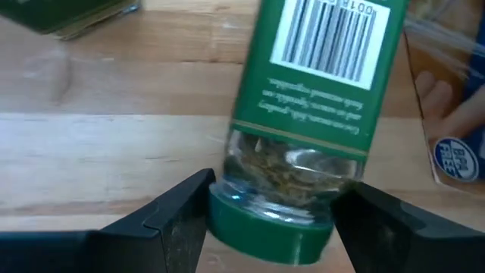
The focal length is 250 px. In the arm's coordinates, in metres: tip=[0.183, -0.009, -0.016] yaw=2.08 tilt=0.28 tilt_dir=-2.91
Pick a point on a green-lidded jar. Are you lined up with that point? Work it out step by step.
Green-lidded jar: pixel (292, 152)
Where the gripper would land: (270, 179)
Gap right in the picture ≈ -0.001 m
Gap up in the picture ≈ 0.019 m
Picture right, in the arm's axes = (cos(yaw), sin(yaw)) = (cos(2.08), sin(2.08)) = (-0.487, 0.873)
Picture up, in the arm's axes = (-sin(yaw), cos(yaw)) = (-0.873, -0.487)
Move = gap right * picture right + gap up * picture up = -0.001 * (-0.487, 0.873) + 0.019 * (-0.873, -0.487) = (-0.016, -0.010) m
Target = tip + move = (0.183, -0.009) + (-0.016, -0.010) = (0.167, -0.019) m
Distance to move = sqrt((-0.016)^2 + (-0.010)^2) = 0.019 m
Lined up (within 0.02 m)? 0.019 < 0.02, so yes
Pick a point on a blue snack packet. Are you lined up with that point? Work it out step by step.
Blue snack packet: pixel (448, 114)
Where the gripper would land: (270, 179)
Gap right in the picture ≈ 0.075 m
Gap up in the picture ≈ 0.029 m
Picture right, in the arm's axes = (cos(yaw), sin(yaw)) = (cos(2.08), sin(2.08)) = (-0.487, 0.873)
Picture up, in the arm's axes = (-sin(yaw), cos(yaw)) = (-0.873, -0.487)
Move = gap right * picture right + gap up * picture up = 0.075 * (-0.487, 0.873) + 0.029 * (-0.873, -0.487) = (-0.062, 0.051) m
Target = tip + move = (0.183, -0.009) + (-0.062, 0.051) = (0.121, 0.042) m
Distance to move = sqrt((-0.062)^2 + 0.051^2) = 0.080 m
Lined up (within 0.02 m)? 0.080 >= 0.02, so no
